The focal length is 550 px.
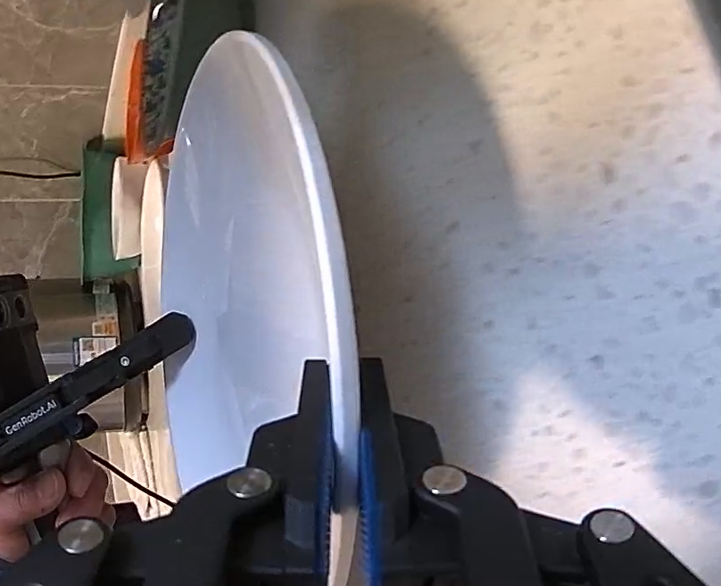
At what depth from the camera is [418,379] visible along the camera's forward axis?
16.7 centimetres

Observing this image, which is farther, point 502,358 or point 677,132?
point 502,358

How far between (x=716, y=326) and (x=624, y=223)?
29 millimetres

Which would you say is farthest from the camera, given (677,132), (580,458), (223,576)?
(580,458)

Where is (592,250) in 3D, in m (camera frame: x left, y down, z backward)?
(-0.049, -0.008, -0.108)

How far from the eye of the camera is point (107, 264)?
0.67 meters

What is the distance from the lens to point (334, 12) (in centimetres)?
19.9

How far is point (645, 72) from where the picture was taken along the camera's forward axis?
0.297 feet

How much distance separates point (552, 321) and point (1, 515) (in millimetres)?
299

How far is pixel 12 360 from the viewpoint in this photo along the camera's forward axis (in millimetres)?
270

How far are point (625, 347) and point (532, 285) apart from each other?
2.9cm

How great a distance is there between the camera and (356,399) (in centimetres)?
10.3

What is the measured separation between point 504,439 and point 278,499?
75 mm

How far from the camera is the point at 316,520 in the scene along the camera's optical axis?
0.244 ft

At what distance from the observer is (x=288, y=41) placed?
0.776 feet

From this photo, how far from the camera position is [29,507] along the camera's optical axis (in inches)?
9.74

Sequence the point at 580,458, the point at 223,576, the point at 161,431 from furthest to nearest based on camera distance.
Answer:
the point at 161,431 > the point at 580,458 > the point at 223,576

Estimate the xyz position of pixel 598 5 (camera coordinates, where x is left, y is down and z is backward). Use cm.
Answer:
(-5.2, -5.9, -9.7)

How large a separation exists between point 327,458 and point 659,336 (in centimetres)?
6.6

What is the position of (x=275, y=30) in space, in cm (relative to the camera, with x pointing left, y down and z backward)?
(4.3, -13.2, -25.1)

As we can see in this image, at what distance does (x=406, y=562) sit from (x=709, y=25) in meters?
0.11

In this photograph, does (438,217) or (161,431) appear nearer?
(438,217)

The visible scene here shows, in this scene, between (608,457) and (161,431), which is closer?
(608,457)
